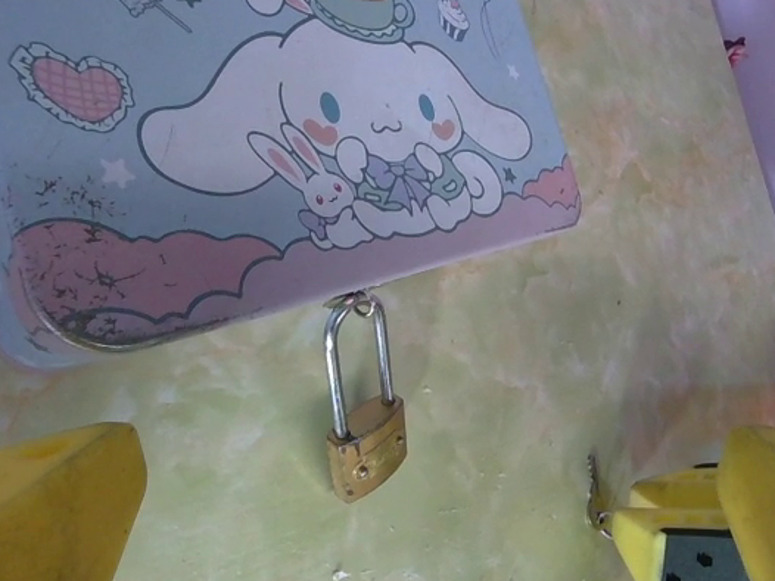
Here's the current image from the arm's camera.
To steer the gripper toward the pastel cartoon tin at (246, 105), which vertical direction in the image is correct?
Up.
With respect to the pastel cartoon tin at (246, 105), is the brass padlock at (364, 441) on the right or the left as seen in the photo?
Right.
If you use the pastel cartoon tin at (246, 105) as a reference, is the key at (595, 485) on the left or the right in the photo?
Right.
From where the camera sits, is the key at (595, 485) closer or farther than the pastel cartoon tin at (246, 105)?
Farther.
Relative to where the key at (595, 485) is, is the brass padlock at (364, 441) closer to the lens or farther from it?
Closer.
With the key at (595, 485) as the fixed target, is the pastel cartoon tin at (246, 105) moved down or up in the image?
Down.
